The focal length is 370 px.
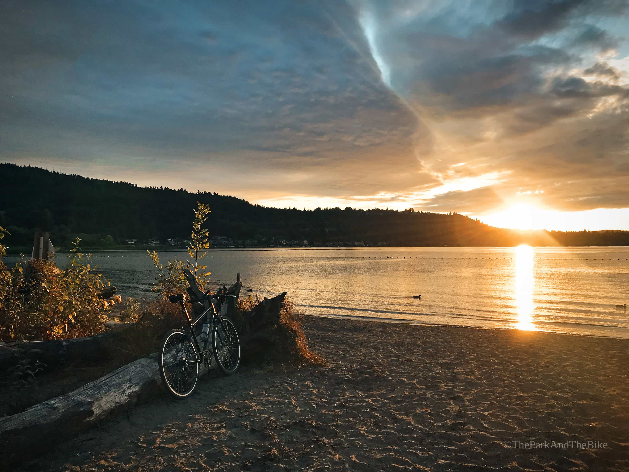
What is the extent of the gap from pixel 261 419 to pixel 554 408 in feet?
15.2

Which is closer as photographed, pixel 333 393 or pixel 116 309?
pixel 333 393

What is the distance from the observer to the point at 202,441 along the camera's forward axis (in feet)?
15.2

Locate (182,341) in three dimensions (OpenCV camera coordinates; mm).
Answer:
(-1981, 1590, 5621)

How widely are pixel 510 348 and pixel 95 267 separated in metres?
11.3

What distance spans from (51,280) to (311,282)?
3237 cm

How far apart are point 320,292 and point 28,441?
27.0 meters

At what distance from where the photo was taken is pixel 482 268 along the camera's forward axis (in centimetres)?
7094

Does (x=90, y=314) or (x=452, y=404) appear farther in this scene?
(x=90, y=314)

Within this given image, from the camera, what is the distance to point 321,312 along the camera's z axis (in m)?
19.7

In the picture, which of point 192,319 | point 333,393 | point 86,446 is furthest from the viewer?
point 192,319

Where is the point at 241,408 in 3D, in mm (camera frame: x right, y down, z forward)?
(-1119, 2625, 5719)

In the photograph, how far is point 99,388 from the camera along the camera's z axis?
475 centimetres

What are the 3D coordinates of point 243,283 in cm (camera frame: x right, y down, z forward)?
(-708, 474, 3731)

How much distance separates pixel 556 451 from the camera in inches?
181

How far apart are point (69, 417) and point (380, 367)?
6.08m

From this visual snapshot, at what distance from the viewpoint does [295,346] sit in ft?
27.2

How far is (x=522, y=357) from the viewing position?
9570 mm

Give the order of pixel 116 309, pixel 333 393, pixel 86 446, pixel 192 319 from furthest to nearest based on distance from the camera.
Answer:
pixel 116 309
pixel 192 319
pixel 333 393
pixel 86 446

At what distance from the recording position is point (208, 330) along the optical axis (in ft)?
20.5

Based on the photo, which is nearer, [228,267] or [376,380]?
[376,380]

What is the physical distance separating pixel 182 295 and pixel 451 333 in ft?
34.5

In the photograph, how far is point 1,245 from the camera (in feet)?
24.3
